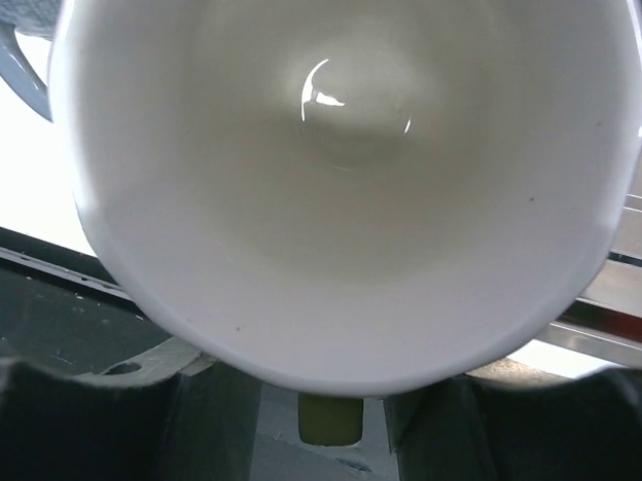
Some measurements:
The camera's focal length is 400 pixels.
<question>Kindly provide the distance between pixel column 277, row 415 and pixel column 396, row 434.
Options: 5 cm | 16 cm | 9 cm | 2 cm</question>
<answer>16 cm</answer>
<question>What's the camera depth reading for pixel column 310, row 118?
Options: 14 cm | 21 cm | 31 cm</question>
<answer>14 cm</answer>
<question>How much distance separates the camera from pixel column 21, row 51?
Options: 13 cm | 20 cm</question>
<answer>13 cm</answer>
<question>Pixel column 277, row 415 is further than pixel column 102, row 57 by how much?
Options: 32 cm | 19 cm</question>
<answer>19 cm</answer>
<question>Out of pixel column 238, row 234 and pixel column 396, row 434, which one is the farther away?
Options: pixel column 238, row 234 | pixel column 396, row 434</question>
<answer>pixel column 396, row 434</answer>
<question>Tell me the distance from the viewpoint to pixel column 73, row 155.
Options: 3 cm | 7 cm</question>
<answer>7 cm</answer>
